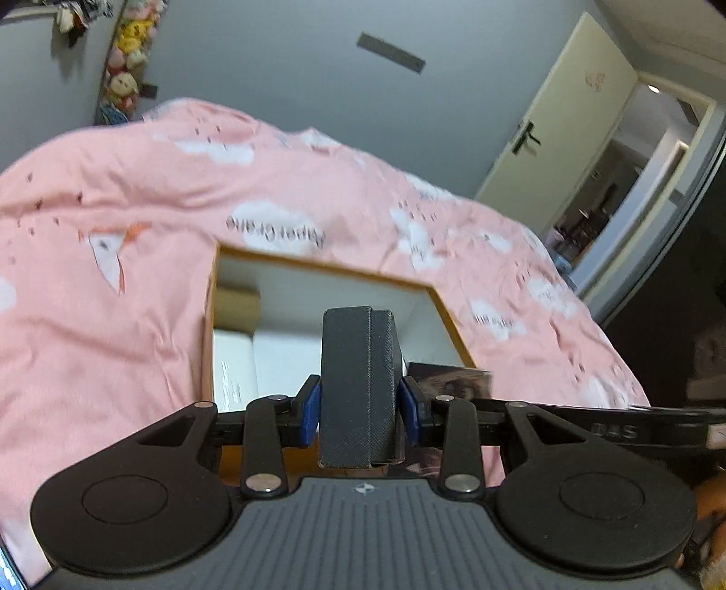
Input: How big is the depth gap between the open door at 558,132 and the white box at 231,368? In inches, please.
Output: 58.8
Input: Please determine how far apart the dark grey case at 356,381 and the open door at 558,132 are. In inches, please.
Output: 97.4
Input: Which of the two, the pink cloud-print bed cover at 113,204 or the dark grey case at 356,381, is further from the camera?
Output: pink cloud-print bed cover
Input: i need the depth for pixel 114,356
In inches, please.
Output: 9.7
